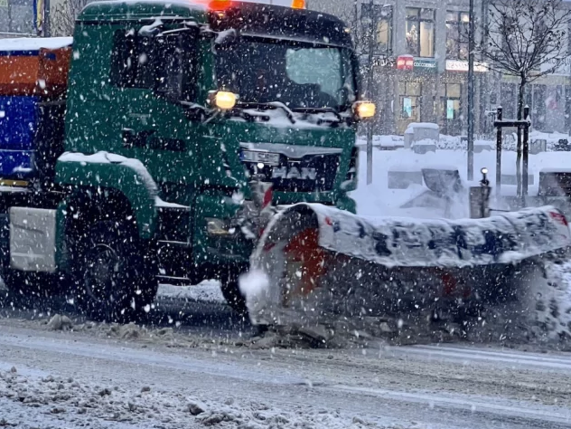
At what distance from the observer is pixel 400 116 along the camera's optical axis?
62356 millimetres

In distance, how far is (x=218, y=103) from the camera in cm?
1014

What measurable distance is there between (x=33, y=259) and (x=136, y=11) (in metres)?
2.42

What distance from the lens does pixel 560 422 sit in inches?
268

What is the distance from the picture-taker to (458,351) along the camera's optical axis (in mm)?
9651

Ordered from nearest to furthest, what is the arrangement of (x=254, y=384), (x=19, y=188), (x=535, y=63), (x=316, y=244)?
(x=254, y=384) < (x=316, y=244) < (x=19, y=188) < (x=535, y=63)

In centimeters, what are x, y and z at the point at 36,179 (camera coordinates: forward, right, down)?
(1137, -225, -31)

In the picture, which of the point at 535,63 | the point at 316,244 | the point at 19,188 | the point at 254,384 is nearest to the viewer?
the point at 254,384

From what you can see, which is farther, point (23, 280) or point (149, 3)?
point (23, 280)

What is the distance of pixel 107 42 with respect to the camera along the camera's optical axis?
35.9 feet

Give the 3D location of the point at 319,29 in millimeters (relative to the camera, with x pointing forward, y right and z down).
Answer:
(11026, 299, -1631)

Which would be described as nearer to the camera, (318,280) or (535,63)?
(318,280)

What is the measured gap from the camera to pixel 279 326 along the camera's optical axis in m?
9.64

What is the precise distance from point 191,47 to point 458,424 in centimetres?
473

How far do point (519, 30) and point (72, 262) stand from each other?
1895 cm

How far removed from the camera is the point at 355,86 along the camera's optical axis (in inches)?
444

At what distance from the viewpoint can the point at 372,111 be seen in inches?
438

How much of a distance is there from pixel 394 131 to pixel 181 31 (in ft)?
169

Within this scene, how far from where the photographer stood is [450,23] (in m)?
62.8

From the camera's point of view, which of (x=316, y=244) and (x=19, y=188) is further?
(x=19, y=188)

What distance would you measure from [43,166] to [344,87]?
9.18ft

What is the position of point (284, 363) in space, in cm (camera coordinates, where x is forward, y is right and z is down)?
(891, -1, 106)

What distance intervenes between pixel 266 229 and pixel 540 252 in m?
2.37
